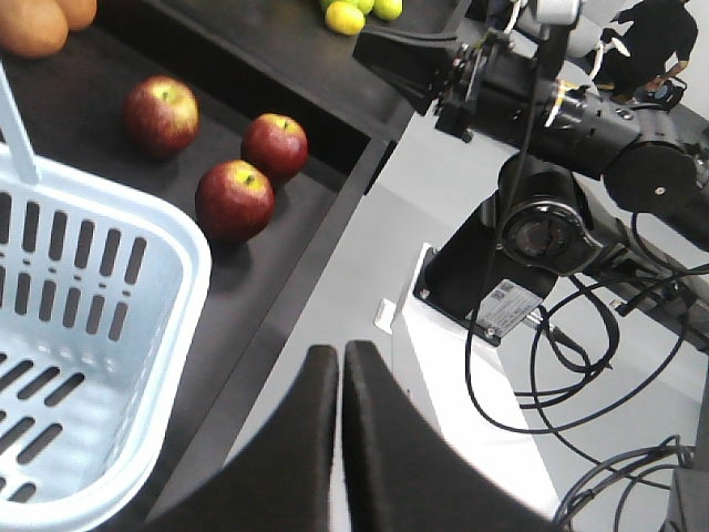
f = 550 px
Compute the depth of the spot at pixel (445,178) in camera coordinates.
A: 1075.1 centimeters
B: 248.5 centimeters
C: 516.9 centimeters
B
Compute the depth of the small sticker at (505,302) in camera coordinates.
A: 33.7 centimeters
B: 48.3 centimeters
B
Compute the depth of the spot at pixel (678,320) in camera coordinates.
A: 47.4 centimeters
B: 86.6 centimeters
A
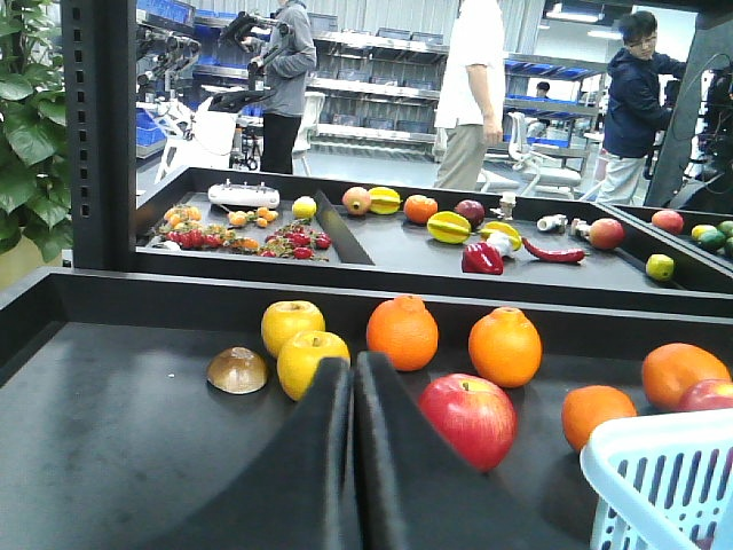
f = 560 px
Compute the depth of the basket at (660,481) in camera coordinates.
A: 40.4 centimeters
B: 133.8 centimeters
C: 73.5 centimeters
A
Compute the depth of the spot at pixel (442,387) in camera coordinates.
A: 57.2 centimeters
B: 26.1 centimeters
A
Compute the depth of the spot at pixel (96,450) in camera coordinates.
A: 55.2 centimeters
B: 88.9 centimeters
A
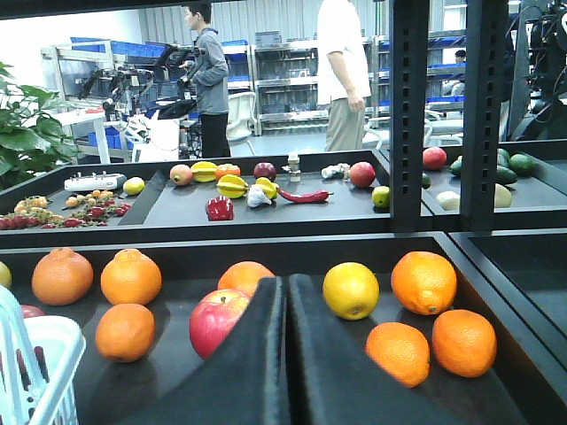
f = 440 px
Compute the depth of the spot at pixel (82,262) in camera coordinates.
A: 79.7 centimeters
B: 131.9 centimeters
A
Compute the depth of the basket at (49,349) in camera coordinates.
A: 39.1 centimeters
B: 69.5 centimeters
A
Compute the depth of the spot at pixel (299,272) in camera coordinates.
A: 257.7 centimeters
B: 146.9 centimeters
C: 452.1 centimeters
D: 83.8 centimeters
D
